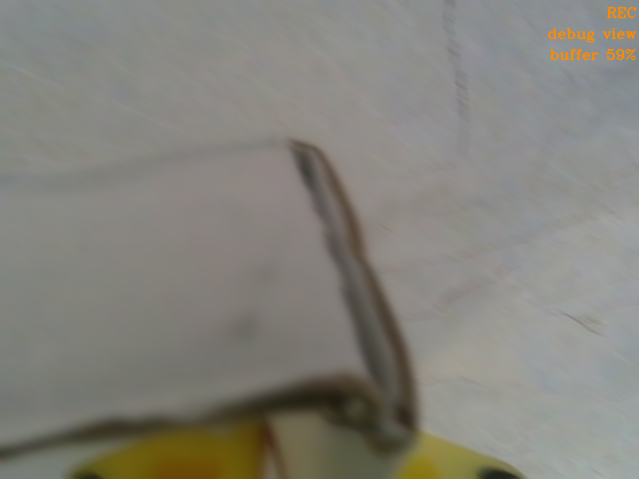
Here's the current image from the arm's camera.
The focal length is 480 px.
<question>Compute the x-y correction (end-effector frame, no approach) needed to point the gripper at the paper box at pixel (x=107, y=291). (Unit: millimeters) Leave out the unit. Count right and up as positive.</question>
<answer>[-41, 15]</answer>
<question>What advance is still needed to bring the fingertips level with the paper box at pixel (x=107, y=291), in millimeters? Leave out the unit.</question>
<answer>24</answer>
